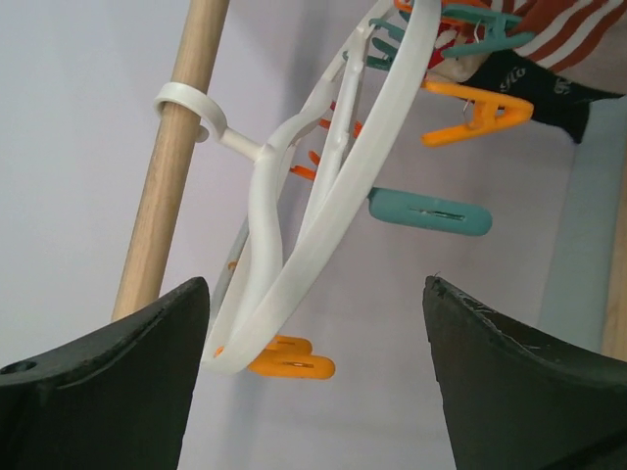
Query: Filling the blank in 'the teal clip at pixel x=400, y=208 is to the ___ of the orange clip at pixel x=288, y=361', which word makes it false, left or right?
Result: left
Query: Compared with the teal clip at pixel x=400, y=208, does the orange clip at pixel x=288, y=361 have more room between it and the photo's top edge?
Result: yes
Query: After mirroring the image left-to-right, would the orange clip at pixel x=288, y=361 sit to the left or right of the teal clip at pixel x=400, y=208?
Result: right
